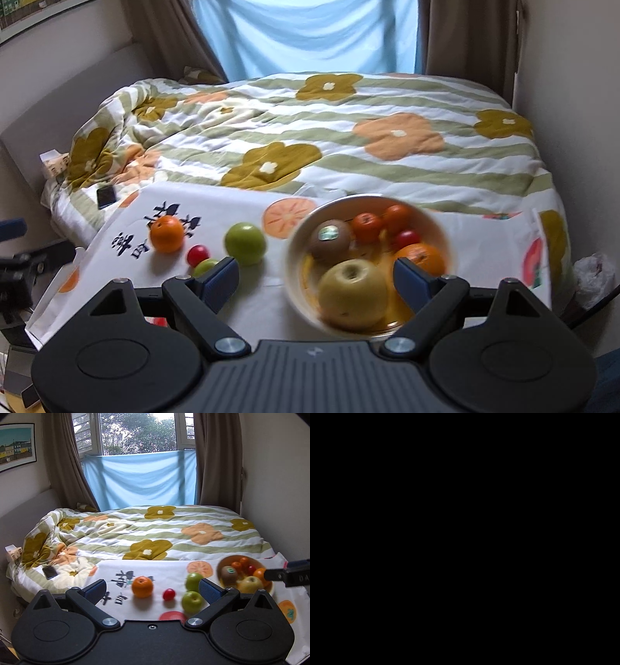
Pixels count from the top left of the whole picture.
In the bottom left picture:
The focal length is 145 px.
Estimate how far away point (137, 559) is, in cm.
80.8
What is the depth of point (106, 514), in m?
1.283
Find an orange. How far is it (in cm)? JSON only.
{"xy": [142, 586], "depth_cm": 35.0}
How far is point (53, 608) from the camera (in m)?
0.062
